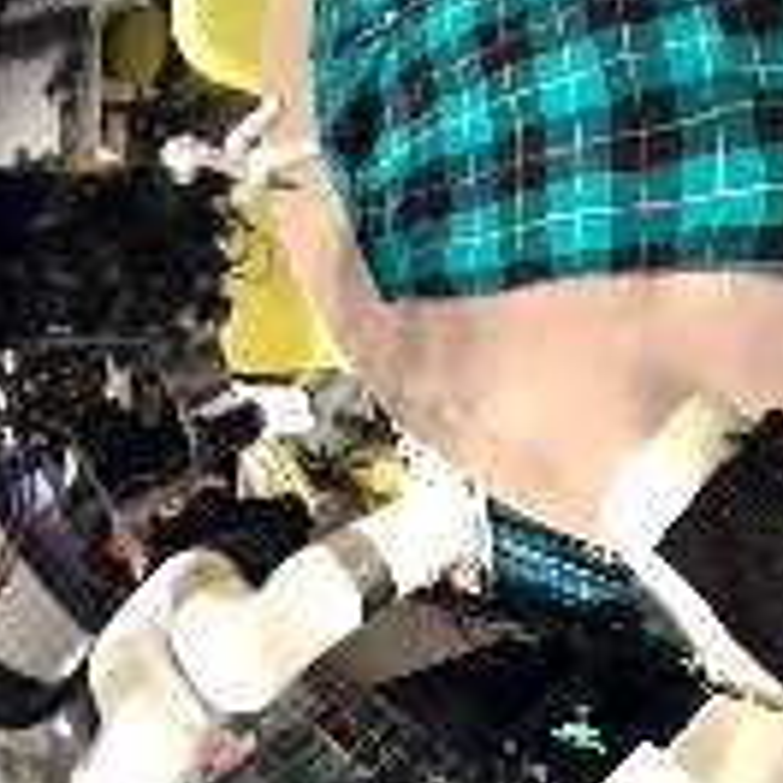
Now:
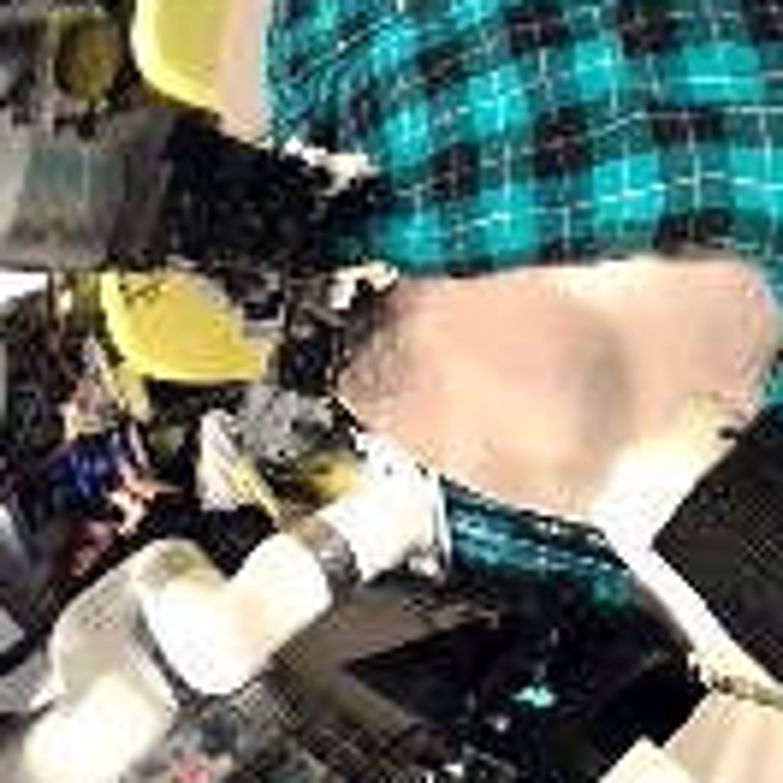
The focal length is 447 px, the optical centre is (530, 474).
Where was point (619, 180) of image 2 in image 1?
[714, 179]
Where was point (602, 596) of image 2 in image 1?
[655, 631]
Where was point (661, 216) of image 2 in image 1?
[764, 224]
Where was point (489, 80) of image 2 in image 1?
[560, 57]
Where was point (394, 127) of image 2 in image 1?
[448, 108]
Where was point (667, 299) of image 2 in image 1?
[771, 322]
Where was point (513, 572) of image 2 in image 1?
[556, 595]
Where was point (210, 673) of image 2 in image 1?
[235, 691]
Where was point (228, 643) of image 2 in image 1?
[253, 661]
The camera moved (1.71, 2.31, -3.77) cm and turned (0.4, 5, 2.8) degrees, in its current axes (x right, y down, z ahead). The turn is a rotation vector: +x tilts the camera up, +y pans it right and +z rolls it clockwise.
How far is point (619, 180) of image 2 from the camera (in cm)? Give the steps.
In image 1: (714, 179)
Lens distortion: too large to triangulate
Estimated depth ~ 23.4 cm
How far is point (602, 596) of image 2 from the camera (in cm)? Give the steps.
In image 1: (655, 631)
Lens distortion: too large to triangulate
Estimated depth ~ 46.0 cm
